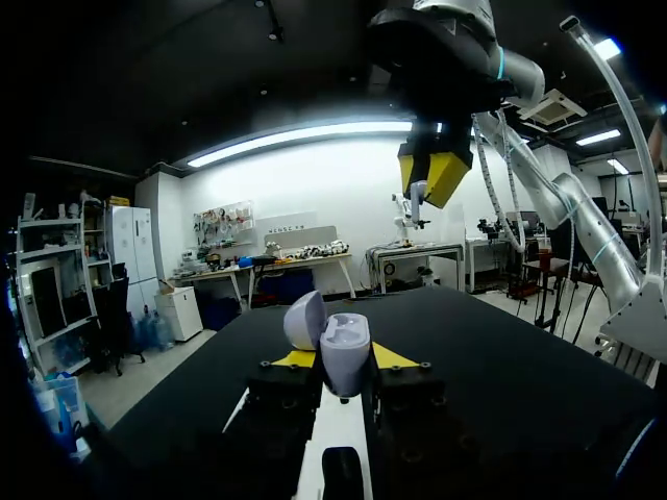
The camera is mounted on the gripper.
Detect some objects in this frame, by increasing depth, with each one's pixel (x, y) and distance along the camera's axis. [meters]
white cabinet: [179, 307]; 1.966 m
white workbench: [441, 250]; 2.289 m
white workbench: [230, 272]; 2.486 m
white workbench: [471, 244]; 2.592 m
white workbench: [340, 259]; 2.667 m
tool pegboard: [228, 225]; 3.001 m

